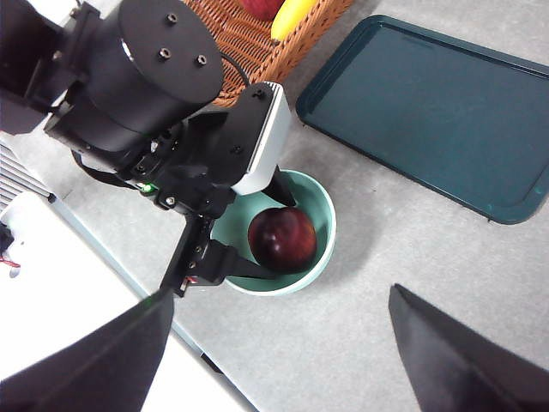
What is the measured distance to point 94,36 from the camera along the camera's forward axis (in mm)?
182

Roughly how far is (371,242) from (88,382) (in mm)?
312

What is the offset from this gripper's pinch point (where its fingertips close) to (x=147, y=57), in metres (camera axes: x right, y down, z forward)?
(-0.061, -0.095, 0.050)

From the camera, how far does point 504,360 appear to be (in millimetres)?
77

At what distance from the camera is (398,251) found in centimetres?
35.4

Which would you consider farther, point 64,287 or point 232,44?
point 232,44

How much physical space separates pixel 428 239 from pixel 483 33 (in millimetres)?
239

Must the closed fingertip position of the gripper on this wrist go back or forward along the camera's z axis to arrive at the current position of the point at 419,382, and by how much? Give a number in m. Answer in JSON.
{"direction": "back", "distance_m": 0.021}

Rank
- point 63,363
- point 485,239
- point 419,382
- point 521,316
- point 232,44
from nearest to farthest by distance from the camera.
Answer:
1. point 63,363
2. point 419,382
3. point 521,316
4. point 485,239
5. point 232,44

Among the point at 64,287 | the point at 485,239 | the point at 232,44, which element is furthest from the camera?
the point at 232,44

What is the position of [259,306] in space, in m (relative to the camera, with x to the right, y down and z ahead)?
(-0.021, 0.099, 0.373)

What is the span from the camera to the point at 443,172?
36.5 centimetres

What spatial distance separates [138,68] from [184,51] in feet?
0.094

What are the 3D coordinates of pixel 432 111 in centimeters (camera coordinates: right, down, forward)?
(15.4, -9.5, 39.5)

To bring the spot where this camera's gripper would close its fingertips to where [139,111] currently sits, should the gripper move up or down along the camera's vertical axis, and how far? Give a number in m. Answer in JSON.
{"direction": "up", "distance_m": 0.075}

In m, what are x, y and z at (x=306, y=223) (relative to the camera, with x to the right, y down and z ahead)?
(0.023, 0.017, 0.344)

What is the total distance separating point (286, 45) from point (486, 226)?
269 millimetres

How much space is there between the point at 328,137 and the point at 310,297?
0.175 metres

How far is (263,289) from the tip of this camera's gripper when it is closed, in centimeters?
20.9

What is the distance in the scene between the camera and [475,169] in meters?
0.357

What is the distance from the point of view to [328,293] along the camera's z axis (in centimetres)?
35.8

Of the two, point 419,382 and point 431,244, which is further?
point 431,244

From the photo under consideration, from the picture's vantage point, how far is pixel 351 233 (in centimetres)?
37.5

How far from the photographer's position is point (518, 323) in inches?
11.92

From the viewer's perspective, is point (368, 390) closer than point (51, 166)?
Yes

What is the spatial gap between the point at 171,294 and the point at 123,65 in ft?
0.356

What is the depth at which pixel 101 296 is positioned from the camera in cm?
43.6
